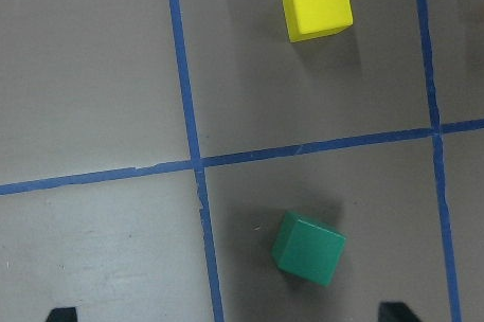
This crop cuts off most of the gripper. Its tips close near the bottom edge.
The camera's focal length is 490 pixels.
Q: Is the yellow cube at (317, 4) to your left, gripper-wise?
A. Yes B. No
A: B. No
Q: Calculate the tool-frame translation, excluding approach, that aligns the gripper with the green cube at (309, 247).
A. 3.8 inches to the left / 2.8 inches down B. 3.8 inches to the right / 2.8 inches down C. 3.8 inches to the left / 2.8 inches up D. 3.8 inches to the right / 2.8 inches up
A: B. 3.8 inches to the right / 2.8 inches down
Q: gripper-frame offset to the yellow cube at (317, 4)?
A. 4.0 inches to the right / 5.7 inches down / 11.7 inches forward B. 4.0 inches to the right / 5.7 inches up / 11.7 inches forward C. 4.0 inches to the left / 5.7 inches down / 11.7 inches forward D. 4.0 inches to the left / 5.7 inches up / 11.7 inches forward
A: B. 4.0 inches to the right / 5.7 inches up / 11.7 inches forward
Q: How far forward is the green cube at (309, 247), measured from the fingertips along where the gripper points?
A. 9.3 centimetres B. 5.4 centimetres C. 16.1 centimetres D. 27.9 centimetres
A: D. 27.9 centimetres
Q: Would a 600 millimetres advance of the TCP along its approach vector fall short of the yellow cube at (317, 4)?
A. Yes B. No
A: B. No
